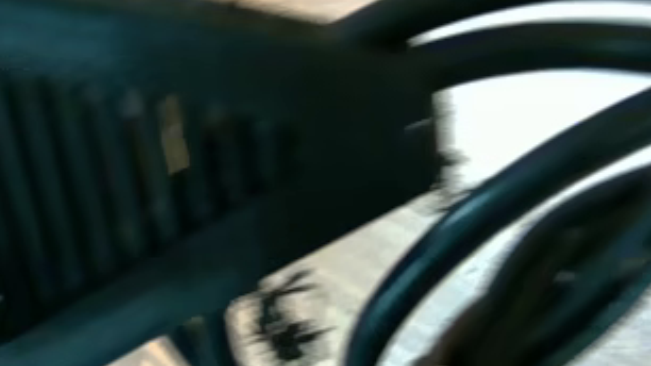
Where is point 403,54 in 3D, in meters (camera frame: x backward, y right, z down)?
(-0.079, 0.009, -0.014)

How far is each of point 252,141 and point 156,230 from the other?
17 mm

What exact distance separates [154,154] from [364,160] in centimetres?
2.5

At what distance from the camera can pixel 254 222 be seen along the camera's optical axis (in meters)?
0.08

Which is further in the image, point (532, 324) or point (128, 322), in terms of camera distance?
point (532, 324)

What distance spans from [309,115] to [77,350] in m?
0.04

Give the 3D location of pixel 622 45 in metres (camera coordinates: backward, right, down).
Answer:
(-0.078, 0.033, -0.015)

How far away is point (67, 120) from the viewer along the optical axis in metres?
0.08

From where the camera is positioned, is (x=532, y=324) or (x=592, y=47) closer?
(x=592, y=47)

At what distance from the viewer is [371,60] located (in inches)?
3.05

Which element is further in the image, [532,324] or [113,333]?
[532,324]

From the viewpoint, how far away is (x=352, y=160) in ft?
0.26

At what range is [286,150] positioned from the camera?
0.08 m

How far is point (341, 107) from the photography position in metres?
0.08

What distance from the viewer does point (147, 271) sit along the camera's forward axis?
84 mm

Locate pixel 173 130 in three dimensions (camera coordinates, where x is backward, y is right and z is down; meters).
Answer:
(-0.081, -0.018, -0.006)

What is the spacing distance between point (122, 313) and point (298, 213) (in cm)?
2.6

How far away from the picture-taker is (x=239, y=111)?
0.08 metres

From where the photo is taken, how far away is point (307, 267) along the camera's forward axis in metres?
0.47

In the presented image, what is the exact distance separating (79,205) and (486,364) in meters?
0.07
